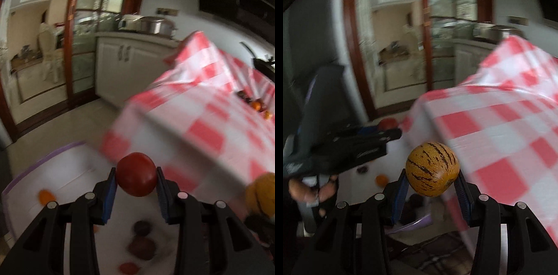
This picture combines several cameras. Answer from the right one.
camera range to the yellow-orange melon at pixel (433, 169) (centimeters) ... 9.5
the point at (380, 210) depth estimate (centimeters) ... 6.8
depth separation the point at (480, 197) to the point at (425, 164) (centimeters) ... 2.7
depth of the point at (527, 185) (centimeters) ... 11.1
the yellow-orange melon at pixel (433, 169) → the point at (480, 197) length (centimeters) ... 4.0
the point at (368, 156) camera depth (centimeters) ... 12.5
depth at the point at (481, 78) (centimeters) ... 28.6
